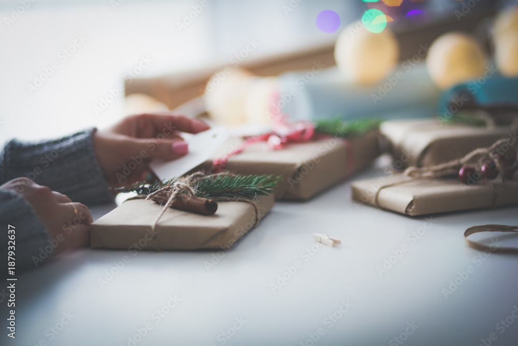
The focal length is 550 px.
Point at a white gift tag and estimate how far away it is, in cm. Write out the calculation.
Position in the image: (193, 155)
Opposite edges: (157, 176), (227, 130)
Apparent size = sqrt((227 - 157)^2 + (176 - 130)^2) = 84 px
Physical size: about 9.5 cm
Distance = focal length * physical size / apparent size = 550 * 9.5 / 84 = 62.2 cm
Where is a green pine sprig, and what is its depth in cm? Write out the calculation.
Position in the image: (217, 187)
Opposite edges: (116, 190), (281, 179)
Apparent size = sqrt((281 - 116)^2 + (190 - 179)^2) = 165 px
Physical size: about 16.8 cm
Distance = focal length * physical size / apparent size = 550 * 16.8 / 165 = 56.0 cm
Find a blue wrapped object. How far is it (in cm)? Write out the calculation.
Position in the image: (357, 97)
Opposite edges: (279, 96), (440, 93)
Apparent size = sqrt((440 - 279)^2 + (96 - 93)^2) = 161 px
Physical size: about 30.0 cm
Distance = focal length * physical size / apparent size = 550 * 30.0 / 161 = 102.5 cm
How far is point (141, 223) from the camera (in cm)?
49.3
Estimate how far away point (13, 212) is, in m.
0.452
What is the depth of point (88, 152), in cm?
61.2
